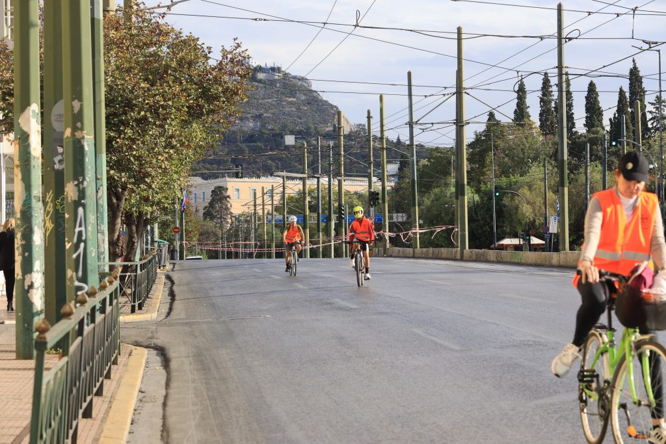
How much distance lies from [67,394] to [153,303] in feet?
47.9

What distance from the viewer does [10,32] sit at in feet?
102

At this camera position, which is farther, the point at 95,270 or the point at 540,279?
the point at 540,279

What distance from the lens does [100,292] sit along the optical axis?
319 inches

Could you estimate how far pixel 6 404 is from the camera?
26.1 ft

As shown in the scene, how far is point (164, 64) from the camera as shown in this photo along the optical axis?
75.7 ft

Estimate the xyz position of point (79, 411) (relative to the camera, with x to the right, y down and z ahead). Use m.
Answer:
(-1.76, 1.31, 6.32)

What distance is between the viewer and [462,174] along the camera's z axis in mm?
43719

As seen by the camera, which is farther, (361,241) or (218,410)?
(361,241)

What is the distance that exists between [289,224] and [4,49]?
11.0 meters

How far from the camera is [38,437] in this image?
458 cm

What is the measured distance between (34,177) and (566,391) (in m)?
6.68

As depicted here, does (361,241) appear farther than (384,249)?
No

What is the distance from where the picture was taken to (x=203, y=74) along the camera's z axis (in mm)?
24094

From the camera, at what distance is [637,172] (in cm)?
591

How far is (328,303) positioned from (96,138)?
6482mm

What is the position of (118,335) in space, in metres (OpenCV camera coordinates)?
(-2.48, 1.31, 10.56)

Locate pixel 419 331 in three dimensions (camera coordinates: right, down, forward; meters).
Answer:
(1.25, 1.58, 13.20)

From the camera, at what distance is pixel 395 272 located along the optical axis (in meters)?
29.9

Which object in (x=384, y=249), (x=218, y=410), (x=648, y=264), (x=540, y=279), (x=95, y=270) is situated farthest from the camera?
(x=384, y=249)

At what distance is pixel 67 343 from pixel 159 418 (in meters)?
2.61

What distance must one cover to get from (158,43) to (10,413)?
17.0 meters

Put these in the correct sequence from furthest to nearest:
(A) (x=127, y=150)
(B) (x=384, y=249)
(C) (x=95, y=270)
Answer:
(B) (x=384, y=249)
(A) (x=127, y=150)
(C) (x=95, y=270)
